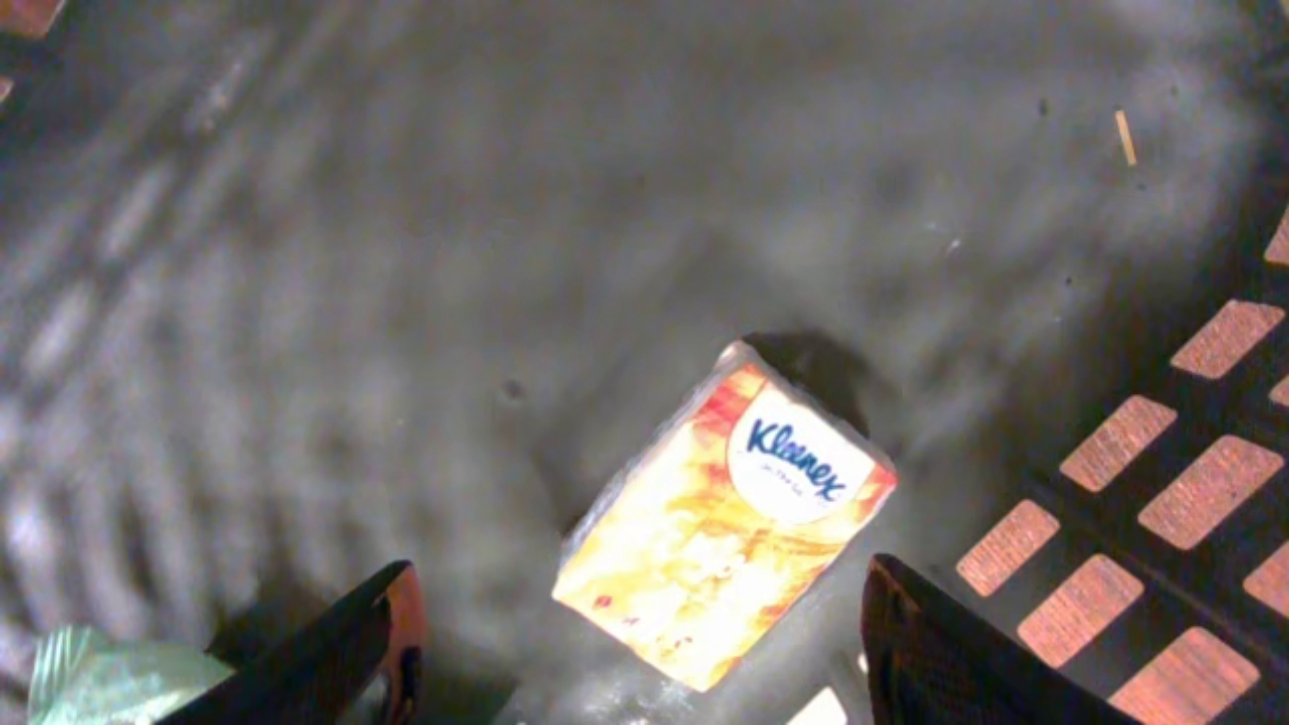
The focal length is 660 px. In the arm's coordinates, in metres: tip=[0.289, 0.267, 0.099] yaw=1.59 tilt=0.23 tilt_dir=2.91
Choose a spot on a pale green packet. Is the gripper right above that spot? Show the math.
Pale green packet: at (105, 683)
Going straight down, the gripper lands at: (625, 421)
Gap right in the image ≈ -0.118 m
Gap up in the image ≈ -0.052 m
Image right, in the arm's axes = (cos(yaw), sin(yaw)) = (cos(1.59), sin(1.59)) = (-0.019, 1.000)
Image up, in the arm's axes = (-sin(yaw), cos(yaw)) = (-1.000, -0.019)
Move = gap right × image right + gap up × image up = -0.118 × (-0.019, 1.000) + (-0.052) × (-1.000, -0.019) = (0.054, -0.117) m
Target = tip + move = (0.289, 0.267) + (0.054, -0.117) = (0.343, 0.150) m
Length of the move = √(0.054² + (-0.117)²) = 0.129 m
Lined up (within 0.02 m)? 0.129 ≥ 0.02, so no
